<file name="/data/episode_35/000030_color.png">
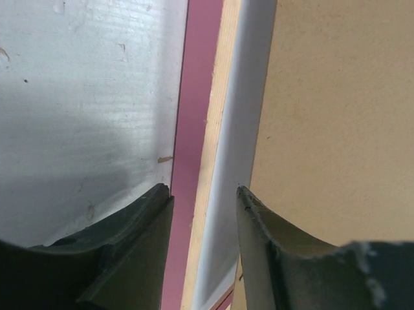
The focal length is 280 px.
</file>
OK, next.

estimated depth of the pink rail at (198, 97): 15.4 centimeters
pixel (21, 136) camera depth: 9.7 centimeters
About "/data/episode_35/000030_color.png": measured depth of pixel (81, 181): 12.4 centimeters
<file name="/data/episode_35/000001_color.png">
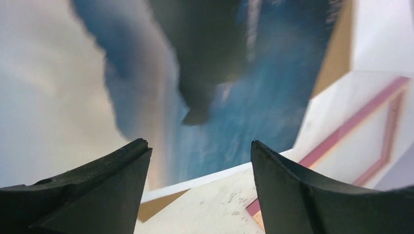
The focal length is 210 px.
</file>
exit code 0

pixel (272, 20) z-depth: 23.6 centimeters
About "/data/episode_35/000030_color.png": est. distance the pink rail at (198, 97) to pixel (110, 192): 6.8 centimeters
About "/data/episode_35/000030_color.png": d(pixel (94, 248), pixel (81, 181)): 6.8 centimeters
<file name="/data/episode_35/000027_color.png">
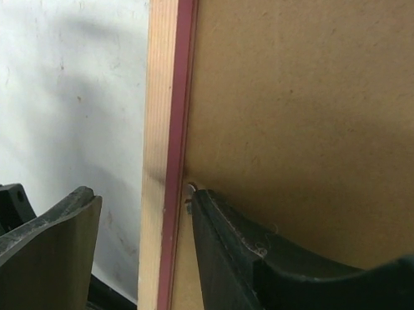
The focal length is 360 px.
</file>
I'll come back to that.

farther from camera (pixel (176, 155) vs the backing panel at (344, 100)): pixel (176, 155)
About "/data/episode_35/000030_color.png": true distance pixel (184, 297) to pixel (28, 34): 19.3 centimeters
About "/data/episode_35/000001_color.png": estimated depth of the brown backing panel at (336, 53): 31.3 centimeters
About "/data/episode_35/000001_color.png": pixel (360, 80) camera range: 38.4 centimeters
